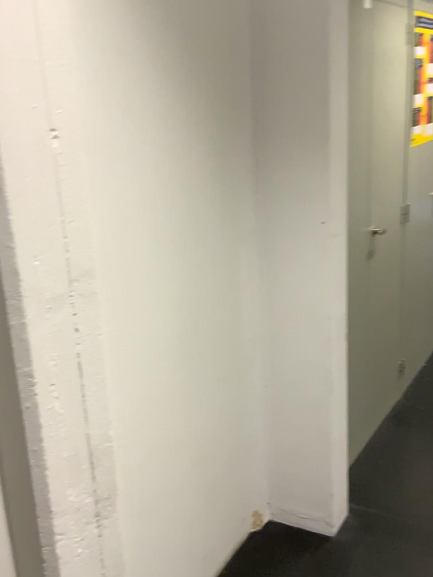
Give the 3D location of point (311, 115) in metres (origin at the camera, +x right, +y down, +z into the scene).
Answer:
(0.29, -0.53, 2.03)

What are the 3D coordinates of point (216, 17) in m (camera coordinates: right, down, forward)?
(0.00, -0.79, 1.95)

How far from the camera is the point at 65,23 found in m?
1.40

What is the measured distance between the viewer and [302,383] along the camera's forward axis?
2.30 metres

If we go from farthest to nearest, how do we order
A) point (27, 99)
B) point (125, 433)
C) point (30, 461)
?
1. point (125, 433)
2. point (30, 461)
3. point (27, 99)

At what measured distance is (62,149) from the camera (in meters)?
1.42

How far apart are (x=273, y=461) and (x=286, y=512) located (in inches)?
7.7

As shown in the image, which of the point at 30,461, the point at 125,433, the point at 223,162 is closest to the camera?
the point at 30,461

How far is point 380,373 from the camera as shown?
123 inches

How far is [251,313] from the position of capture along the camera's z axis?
2.29 meters

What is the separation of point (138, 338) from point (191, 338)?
0.92 feet

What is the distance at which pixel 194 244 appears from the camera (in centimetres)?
198

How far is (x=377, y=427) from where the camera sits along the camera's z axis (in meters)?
3.10

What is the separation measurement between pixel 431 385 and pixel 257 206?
6.01ft

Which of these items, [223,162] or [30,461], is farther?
[223,162]

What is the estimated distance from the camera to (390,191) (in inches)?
118

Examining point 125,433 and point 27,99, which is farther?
point 125,433

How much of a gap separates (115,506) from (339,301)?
972 mm

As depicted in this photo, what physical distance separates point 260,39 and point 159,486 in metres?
1.38

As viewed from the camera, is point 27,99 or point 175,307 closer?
point 27,99

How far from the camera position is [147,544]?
75.0 inches

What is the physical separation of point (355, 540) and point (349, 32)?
5.97 ft

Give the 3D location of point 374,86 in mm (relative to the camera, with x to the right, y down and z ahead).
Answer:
(640, -818, 2694)
